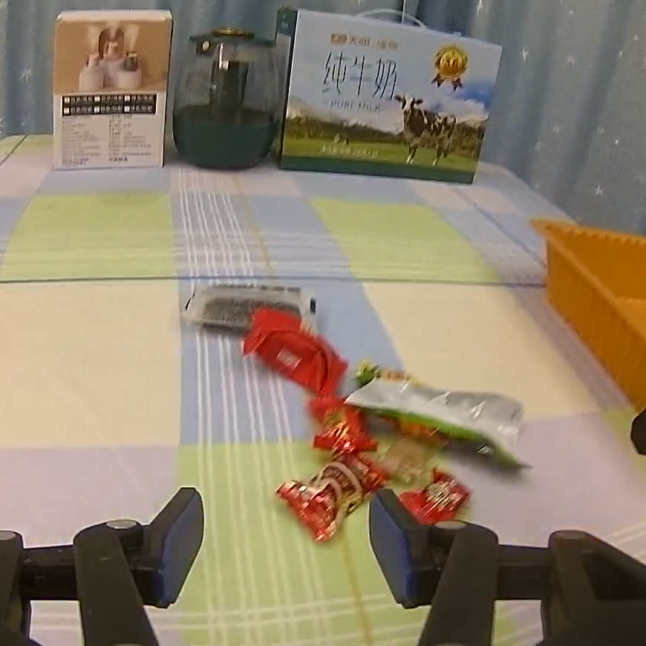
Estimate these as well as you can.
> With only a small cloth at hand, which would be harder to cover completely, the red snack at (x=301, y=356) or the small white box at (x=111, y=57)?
the small white box
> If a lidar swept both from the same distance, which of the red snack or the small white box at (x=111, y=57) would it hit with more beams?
the small white box
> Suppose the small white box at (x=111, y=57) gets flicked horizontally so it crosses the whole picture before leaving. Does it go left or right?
right
